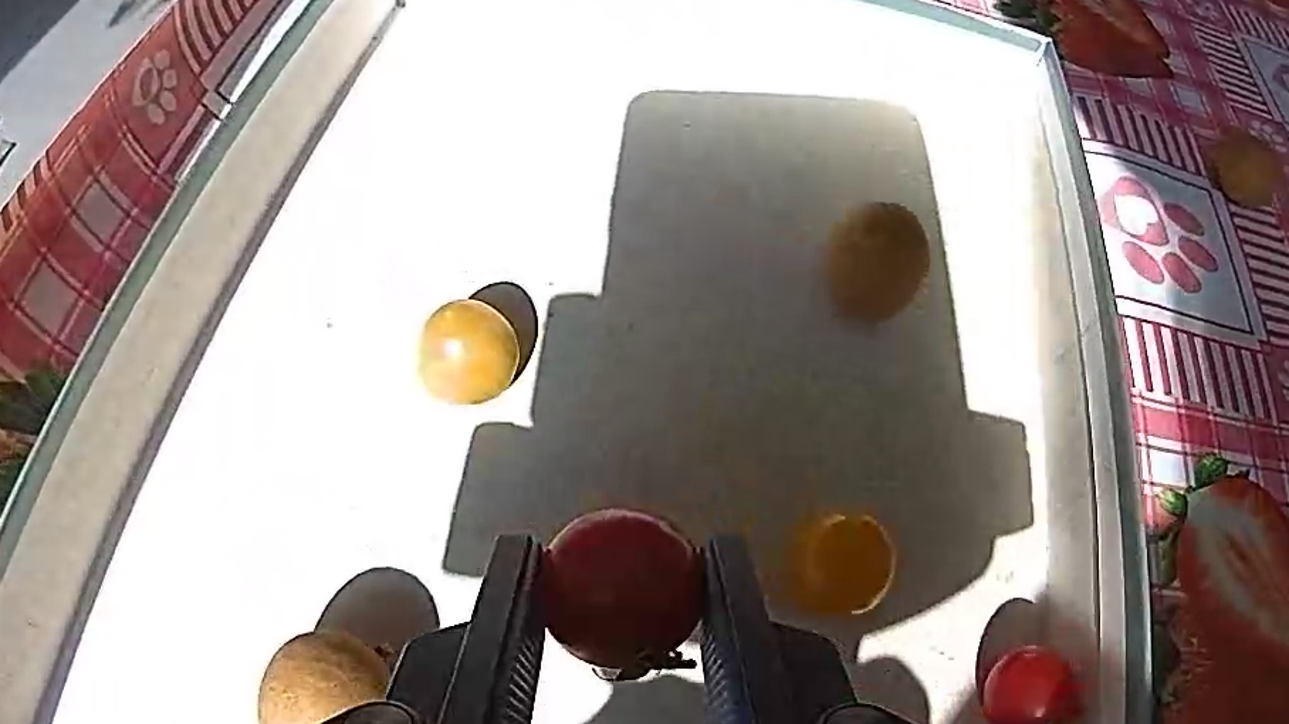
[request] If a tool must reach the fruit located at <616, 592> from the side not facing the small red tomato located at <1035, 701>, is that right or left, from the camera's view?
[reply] left
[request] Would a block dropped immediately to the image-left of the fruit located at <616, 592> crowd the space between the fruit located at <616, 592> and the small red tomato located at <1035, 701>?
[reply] no
